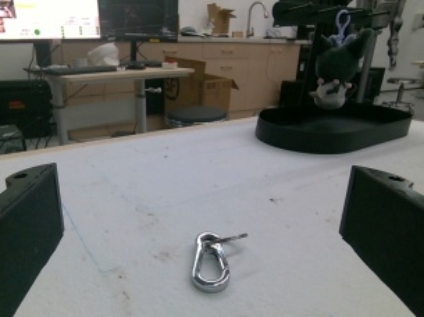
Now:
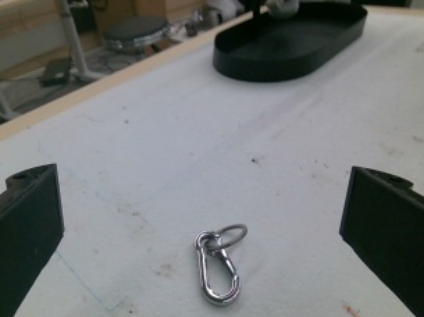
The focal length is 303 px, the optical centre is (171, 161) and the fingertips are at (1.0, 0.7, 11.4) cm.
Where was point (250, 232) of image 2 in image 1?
[252, 247]
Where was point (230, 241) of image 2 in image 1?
[231, 250]
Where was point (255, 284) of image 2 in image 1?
[244, 284]
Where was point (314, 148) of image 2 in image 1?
[335, 202]
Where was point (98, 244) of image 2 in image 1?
[110, 227]
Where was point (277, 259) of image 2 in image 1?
[272, 271]
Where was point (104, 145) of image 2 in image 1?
[141, 167]
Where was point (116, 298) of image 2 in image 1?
[111, 264]
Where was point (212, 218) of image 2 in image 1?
[219, 230]
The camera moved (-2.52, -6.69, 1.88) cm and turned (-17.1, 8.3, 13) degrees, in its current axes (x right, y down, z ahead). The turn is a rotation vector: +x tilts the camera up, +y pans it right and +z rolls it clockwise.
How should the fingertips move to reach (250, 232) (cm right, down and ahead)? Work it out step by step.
Same point in image 1: (252, 247)
Lens distortion: small
Corrected for the turn = (252, 247) rotated by (17.1, -8.3, -13) degrees = (211, 140)
Parallax in y = 140 − 232 = -92 px
Pixels from centre = 140 − 161 = -21 px
Depth = (focal length × move down − pixels from centre × move ahead) ÷ parallax = (303 × (-6.69) − (-21) × 1.88) ÷ (-92) = (-2027.07 − (-39.48)) ÷ (-92) = -1987.59 ÷ (-92) = 21.6 cm
Right of the camera = (x − centre x) × depth ÷ focal length = (250 − 171) × 21.6 ÷ 303 = 5.6 cm
Down from the camera = (y − centre y) × depth ÷ focal length = (232 − 161) × 21.6 ÷ 303 = 5.1 cm
Offset = (right, down, depth) − fingertips = (5.6, 5.1, 21.6) − (1.0, 0.7, 11.4) = (4.6, 4.4, 10.2) cm
Between the fingers? no
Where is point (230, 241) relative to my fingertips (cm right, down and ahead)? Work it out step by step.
Same point in image 1: (231, 250)
Lens distortion: small
Corrected for the turn = (231, 250) rotated by (17.1, -8.3, -13) degrees = (193, 147)
Parallax in y = 147 − 241 = -94 px
Pixels from centre = 147 − 161 = -14 px
Depth = (focal length × move down − pixels from centre × move ahead) ÷ parallax = (303 × (-6.69) − (-14) × 1.88) ÷ (-94) = (-2027.07 − (-26.32)) ÷ (-94) = -2000.75 ÷ (-94) = 21.3 cm
Right of the camera = (x − centre x) × depth ÷ focal length = (230 − 171) × 21.3 ÷ 303 = 4.1 cm
Down from the camera = (y − centre y) × depth ÷ focal length = (241 − 161) × 21.3 ÷ 303 = 5.6 cm
Offset = (right, down, depth) − fingertips = (4.1, 5.6, 21.3) − (1.0, 0.7, 11.4) = (3.1, 4.9, 9.9) cm
Between the fingers? no
